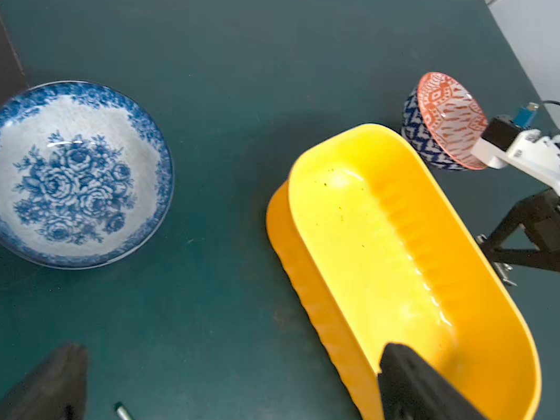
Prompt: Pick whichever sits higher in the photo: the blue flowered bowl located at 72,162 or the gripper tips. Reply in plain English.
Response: In the photo, the blue flowered bowl located at 72,162 appears higher than the gripper tips.

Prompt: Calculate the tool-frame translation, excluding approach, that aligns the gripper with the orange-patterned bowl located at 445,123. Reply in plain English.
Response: Go 260 mm to the right and 66 mm down.

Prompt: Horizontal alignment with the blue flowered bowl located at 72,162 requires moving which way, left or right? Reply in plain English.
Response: Left, judging by the image.

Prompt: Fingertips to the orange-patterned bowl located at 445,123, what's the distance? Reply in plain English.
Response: 441 mm in a straight line.

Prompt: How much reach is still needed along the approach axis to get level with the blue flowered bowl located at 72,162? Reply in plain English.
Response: 169 mm or so.

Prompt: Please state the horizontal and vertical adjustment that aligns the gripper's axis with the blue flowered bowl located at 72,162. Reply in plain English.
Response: The in-plane displacement from the gripper axis to the blue flowered bowl located at 72,162 amounts to 118 mm to the left and 27 mm down.

